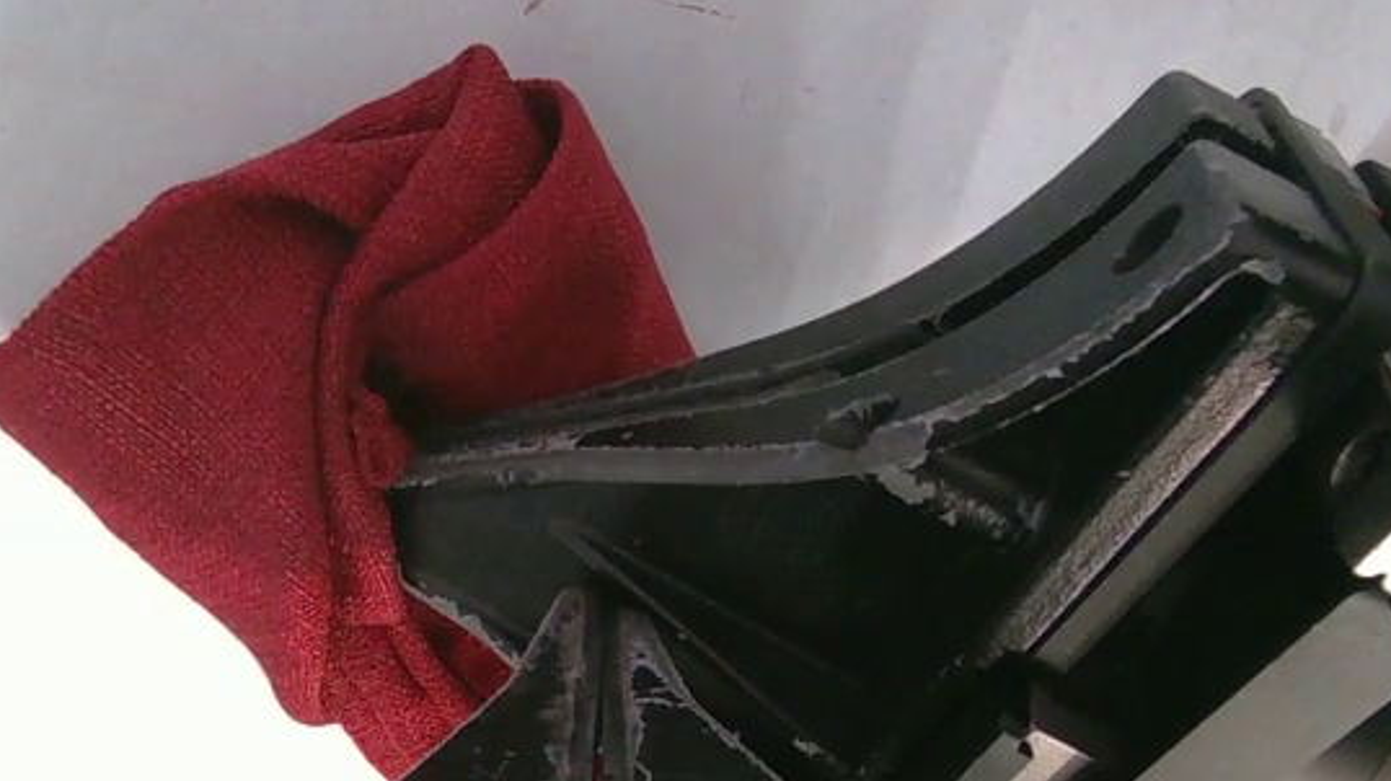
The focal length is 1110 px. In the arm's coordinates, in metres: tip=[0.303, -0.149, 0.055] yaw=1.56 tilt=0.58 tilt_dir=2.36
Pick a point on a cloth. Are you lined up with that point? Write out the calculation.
Cloth: at (396, 283)
Where the gripper would land: (492, 486)
Error right in the picture ≈ -0.018 m
Error up in the picture ≈ 0.044 m
Picture right, in the arm's axes = (cos(yaw), sin(yaw)) = (cos(1.56), sin(1.56)) = (0.011, 1.000)
Picture up, in the arm's axes = (-sin(yaw), cos(yaw)) = (-1.000, 0.011)
Move = error right × picture right + error up × picture up = -0.018 × (0.011, 1.000) + 0.044 × (-1.000, 0.011) = (-0.044, -0.018) m
New position = tip + move = (0.303, -0.149) + (-0.044, -0.018) = (0.259, -0.167) m
Length of the move = √((-0.044)² + (-0.018)²) = 0.048 m
Lined up (within 0.02 m)? 0.048 ≥ 0.02, so no
